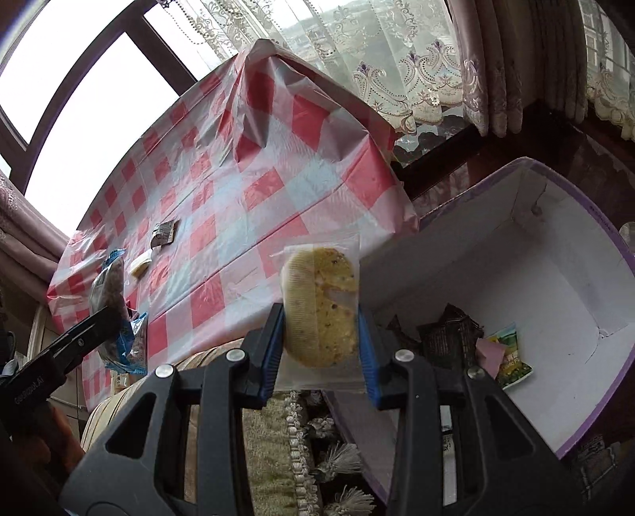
Of point (x=510, y=264) and point (x=187, y=102), the one in front from the camera's view is point (x=510, y=264).
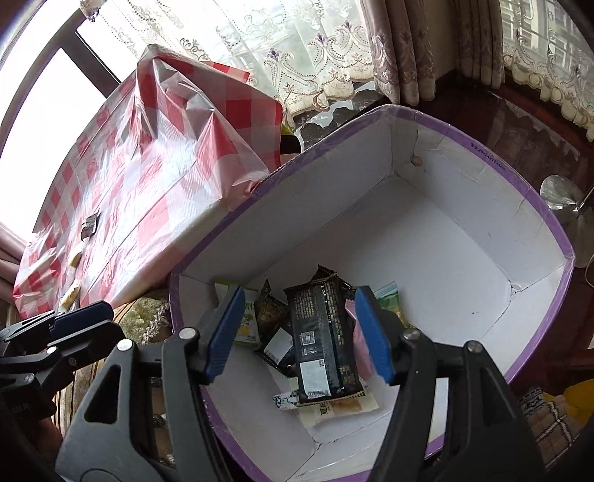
Of point (x=362, y=202) and point (x=193, y=160), the one in front from the camera's view is point (x=193, y=160).
